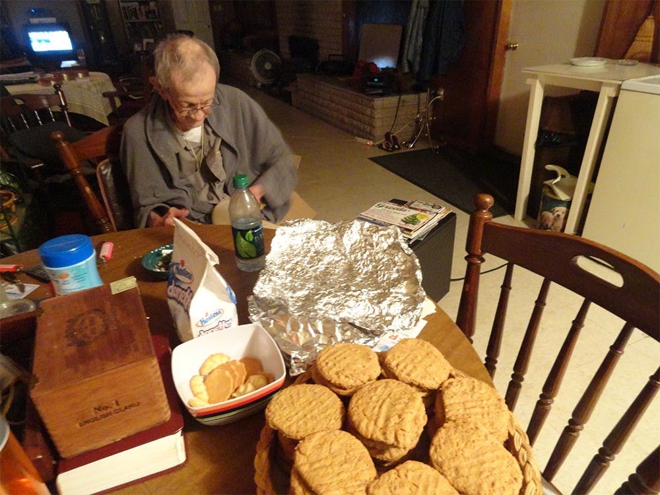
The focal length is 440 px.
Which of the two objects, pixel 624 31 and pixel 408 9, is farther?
pixel 408 9

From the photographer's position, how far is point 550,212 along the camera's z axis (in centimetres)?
235

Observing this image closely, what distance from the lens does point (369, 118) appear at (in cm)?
419

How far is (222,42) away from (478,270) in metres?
8.34

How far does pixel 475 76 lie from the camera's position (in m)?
3.64

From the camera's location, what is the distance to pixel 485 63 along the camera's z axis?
3506 millimetres

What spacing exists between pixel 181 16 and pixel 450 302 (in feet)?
23.3

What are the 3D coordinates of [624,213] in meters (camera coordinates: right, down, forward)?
(1.35, -0.16, 2.00)

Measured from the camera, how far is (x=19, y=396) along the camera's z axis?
0.58 m

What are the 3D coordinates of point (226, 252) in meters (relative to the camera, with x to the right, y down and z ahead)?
(-0.25, 0.01, 1.04)

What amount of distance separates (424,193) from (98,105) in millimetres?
2646

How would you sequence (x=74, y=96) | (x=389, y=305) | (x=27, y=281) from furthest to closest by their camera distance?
(x=74, y=96) > (x=27, y=281) > (x=389, y=305)

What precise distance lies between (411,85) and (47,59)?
16.6 feet

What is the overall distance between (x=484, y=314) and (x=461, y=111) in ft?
8.44

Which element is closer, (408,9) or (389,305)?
(389,305)

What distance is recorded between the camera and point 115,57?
7117 millimetres

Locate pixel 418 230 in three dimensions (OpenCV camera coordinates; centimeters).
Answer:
(27, -5, 133)

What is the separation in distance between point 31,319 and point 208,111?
3.15 feet

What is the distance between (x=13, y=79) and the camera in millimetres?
3750

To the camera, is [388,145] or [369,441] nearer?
[369,441]

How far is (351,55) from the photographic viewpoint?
5277 mm

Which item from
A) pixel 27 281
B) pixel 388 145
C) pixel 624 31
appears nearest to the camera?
pixel 27 281

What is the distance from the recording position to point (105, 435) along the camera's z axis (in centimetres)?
52
